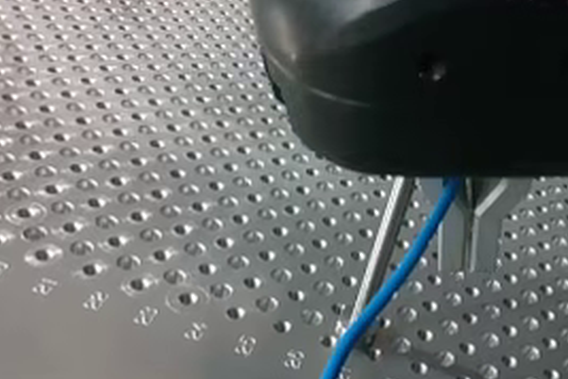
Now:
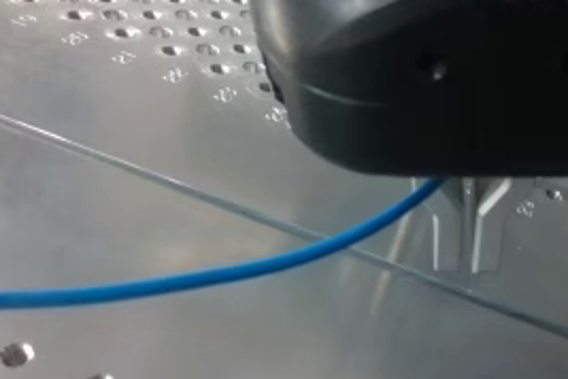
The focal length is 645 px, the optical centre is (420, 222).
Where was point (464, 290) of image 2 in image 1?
out of view
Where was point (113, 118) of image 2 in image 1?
[31, 363]
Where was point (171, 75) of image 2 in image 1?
[89, 299]
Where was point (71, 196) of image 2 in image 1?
out of view
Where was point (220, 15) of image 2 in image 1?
[139, 214]
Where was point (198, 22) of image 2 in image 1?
[118, 226]
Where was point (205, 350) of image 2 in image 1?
out of view
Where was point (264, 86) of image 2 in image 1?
[183, 296]
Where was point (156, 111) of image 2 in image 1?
[74, 347]
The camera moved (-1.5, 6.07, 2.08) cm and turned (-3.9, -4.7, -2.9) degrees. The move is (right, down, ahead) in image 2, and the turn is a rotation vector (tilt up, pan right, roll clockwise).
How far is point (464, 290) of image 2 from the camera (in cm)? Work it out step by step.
In image 1: out of view, so can't triangulate
Depth by eye ≈ 20.0 cm
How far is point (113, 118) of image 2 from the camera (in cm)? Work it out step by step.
In image 1: (31, 363)
Lens distortion: small
Corrected for the turn = (31, 363) rotated by (3.9, 4.7, 2.9) degrees = (99, 295)
Disparity in y = 295 - 118 = 177 px
Pixels from centre = 295 - 222 = 73 px
Depth = (focal length * move down - pixels from centre * move ahead) / disparity = (645 * 6.07 - 73 * 2.08) / 177 = (3915.15 - 151.84) / 177 = 3763.31 / 177 = 21.3 cm
